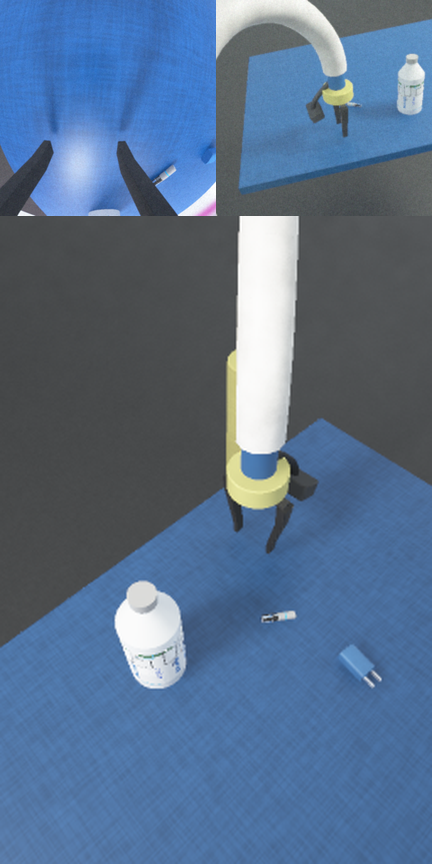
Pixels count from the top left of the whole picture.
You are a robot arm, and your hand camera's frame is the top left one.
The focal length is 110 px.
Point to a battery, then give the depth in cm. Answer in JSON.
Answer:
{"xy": [164, 175], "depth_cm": 12.1}

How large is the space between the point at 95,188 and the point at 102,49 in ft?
0.527

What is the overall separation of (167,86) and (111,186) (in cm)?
13.7

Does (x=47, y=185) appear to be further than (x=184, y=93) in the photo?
Yes

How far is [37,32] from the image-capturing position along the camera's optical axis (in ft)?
0.193

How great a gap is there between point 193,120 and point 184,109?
0.026 metres

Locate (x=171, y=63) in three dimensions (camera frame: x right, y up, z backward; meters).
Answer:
(0.055, 0.037, -0.080)

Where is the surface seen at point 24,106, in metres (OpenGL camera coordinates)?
(-0.072, 0.001, -0.077)

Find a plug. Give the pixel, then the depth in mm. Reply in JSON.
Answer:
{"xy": [209, 154], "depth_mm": 121}

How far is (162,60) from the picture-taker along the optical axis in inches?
3.08

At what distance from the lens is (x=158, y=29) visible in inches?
2.71

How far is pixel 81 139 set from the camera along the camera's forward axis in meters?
0.093

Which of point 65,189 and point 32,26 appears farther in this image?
point 65,189

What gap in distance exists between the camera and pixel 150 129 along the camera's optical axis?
98 mm

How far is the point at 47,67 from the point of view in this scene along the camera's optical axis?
0.070 m

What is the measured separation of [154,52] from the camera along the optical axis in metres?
0.075

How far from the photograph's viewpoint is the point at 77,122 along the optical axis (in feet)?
0.287

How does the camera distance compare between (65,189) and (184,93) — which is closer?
(184,93)

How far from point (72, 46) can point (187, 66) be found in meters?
0.100
